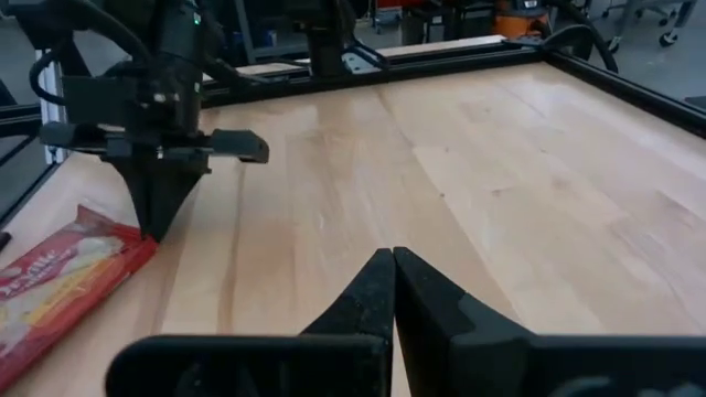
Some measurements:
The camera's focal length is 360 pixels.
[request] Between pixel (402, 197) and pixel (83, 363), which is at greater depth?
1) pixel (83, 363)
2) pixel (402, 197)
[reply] 2)
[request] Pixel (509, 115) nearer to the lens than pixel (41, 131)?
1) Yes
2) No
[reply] 2)
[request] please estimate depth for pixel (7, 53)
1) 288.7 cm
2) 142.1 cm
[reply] 1)
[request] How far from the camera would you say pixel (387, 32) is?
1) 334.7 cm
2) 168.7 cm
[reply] 1)
